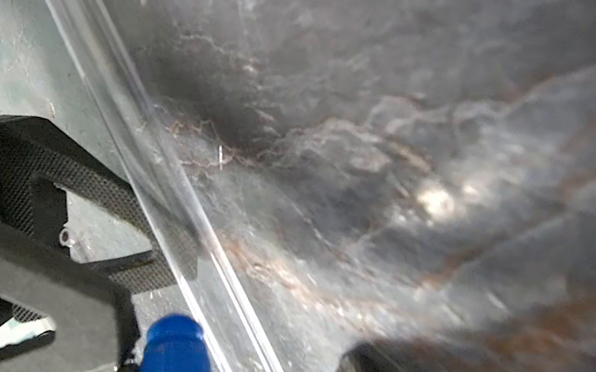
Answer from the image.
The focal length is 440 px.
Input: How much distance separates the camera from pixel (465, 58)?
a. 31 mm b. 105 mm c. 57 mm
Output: c. 57 mm
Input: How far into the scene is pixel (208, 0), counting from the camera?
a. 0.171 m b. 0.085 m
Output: b. 0.085 m
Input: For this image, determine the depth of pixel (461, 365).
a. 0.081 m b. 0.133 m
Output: a. 0.081 m
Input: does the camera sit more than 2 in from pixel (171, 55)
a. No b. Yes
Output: b. Yes
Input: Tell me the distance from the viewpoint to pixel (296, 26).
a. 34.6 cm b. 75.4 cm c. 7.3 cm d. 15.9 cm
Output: c. 7.3 cm
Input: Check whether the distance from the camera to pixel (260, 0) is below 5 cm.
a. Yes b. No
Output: b. No
